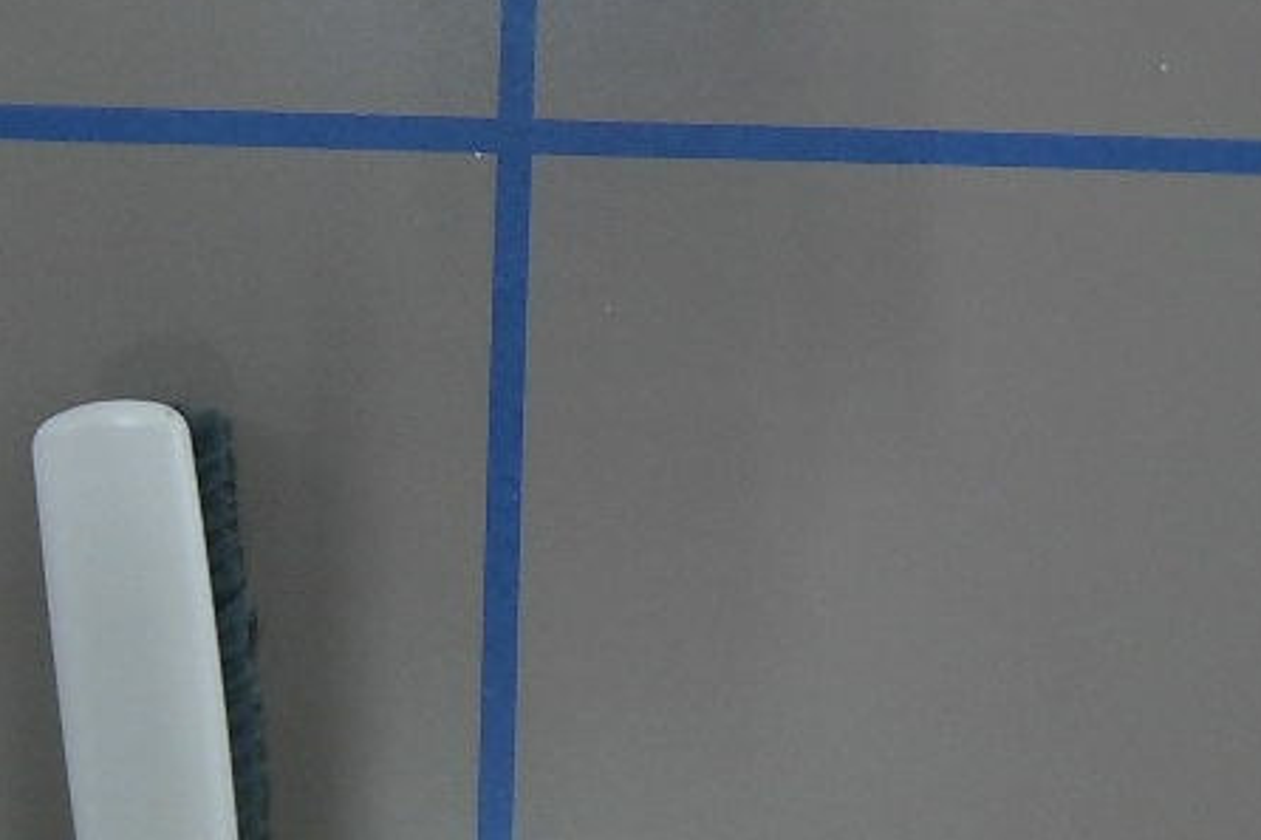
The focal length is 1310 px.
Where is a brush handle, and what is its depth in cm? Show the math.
Position in the image: (134, 634)
Endpoints: (72, 791), (229, 772)
Size in the image = sqrt((229 - 72)^2 + (791 - 772)^2) = 158 px
Actual size ≈ 3.7 cm
Distance from the camera = focal length * actual size / size in the image = 1310 * 3.7 / 158 = 30.7 cm
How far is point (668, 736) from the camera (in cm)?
36.8
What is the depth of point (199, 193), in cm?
37.1
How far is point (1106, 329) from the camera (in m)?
0.38
